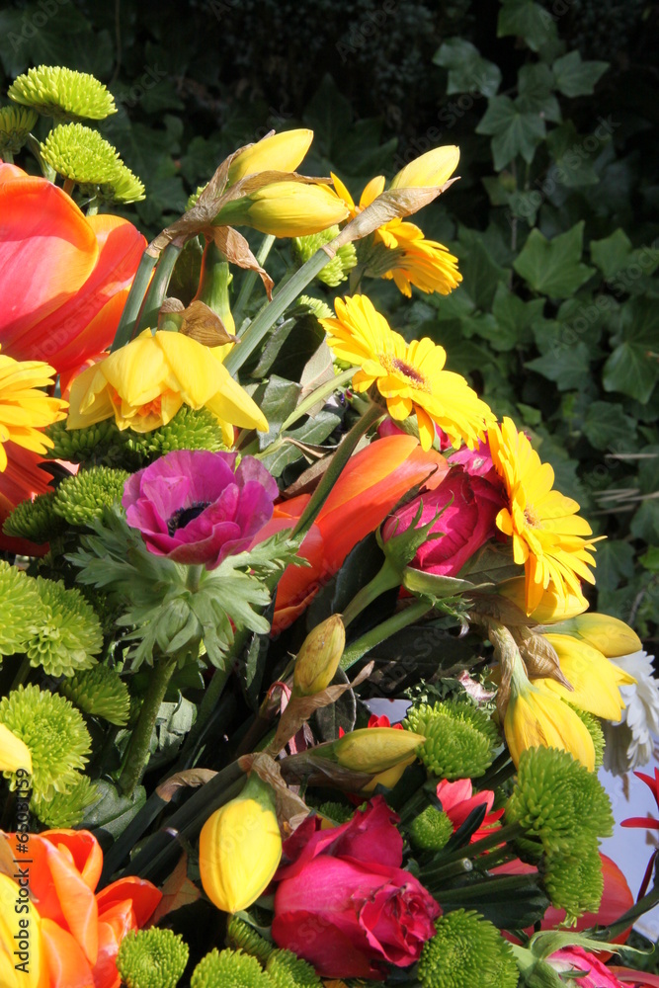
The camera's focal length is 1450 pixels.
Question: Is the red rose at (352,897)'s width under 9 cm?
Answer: Yep.

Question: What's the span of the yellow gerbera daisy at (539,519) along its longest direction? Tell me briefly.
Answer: I'd say 7.0 cm.

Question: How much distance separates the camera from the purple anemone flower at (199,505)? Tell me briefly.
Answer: That's 47.9 cm.

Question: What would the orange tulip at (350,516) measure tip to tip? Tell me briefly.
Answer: About 9.4 cm, I think.

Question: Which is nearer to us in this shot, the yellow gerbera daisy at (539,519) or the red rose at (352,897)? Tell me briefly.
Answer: Closer: the red rose

